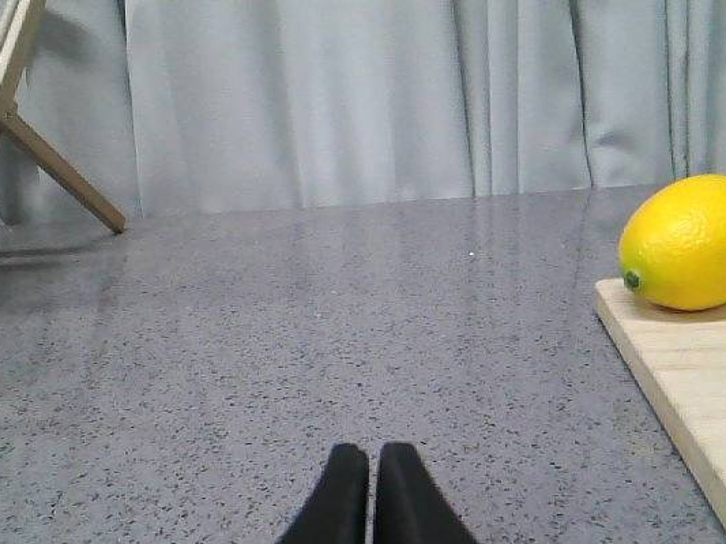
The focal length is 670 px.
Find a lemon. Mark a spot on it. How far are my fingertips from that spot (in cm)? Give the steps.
Where the fingertips would meet: at (371, 490), depth ≈ 11.6 cm
Lemon: at (702, 242), depth ≈ 32.2 cm
Forward = object depth − fingertip depth = 32.2 − 11.6 = 20.6 cm
Right of the fingertips ≈ 15.7 cm
Down from the fingertips ≈ -6.1 cm
Straight-line distance = √(forward² + right² + down²) = √(20.6² + 15.7² + (-6.1)²) = 26.6 cm
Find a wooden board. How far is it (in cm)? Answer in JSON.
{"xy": [722, 374], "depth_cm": 29.2}
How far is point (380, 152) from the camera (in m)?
0.723
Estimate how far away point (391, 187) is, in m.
0.735
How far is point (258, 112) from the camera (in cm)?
71.6
